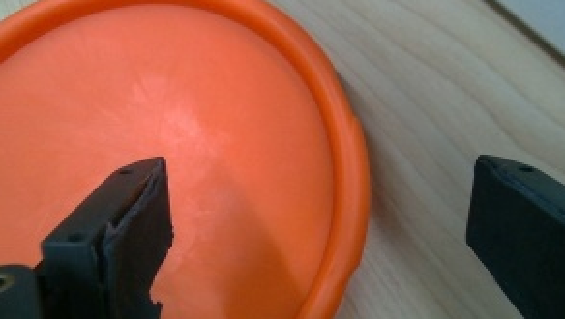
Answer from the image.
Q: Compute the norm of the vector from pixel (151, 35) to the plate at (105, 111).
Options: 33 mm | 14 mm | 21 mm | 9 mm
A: 33 mm
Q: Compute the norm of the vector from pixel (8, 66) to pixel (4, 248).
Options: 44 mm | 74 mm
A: 74 mm
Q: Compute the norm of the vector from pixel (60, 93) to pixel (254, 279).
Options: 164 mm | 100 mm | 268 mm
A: 100 mm
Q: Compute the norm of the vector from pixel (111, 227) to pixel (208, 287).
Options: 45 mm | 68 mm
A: 45 mm
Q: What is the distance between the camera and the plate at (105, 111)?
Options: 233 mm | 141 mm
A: 141 mm
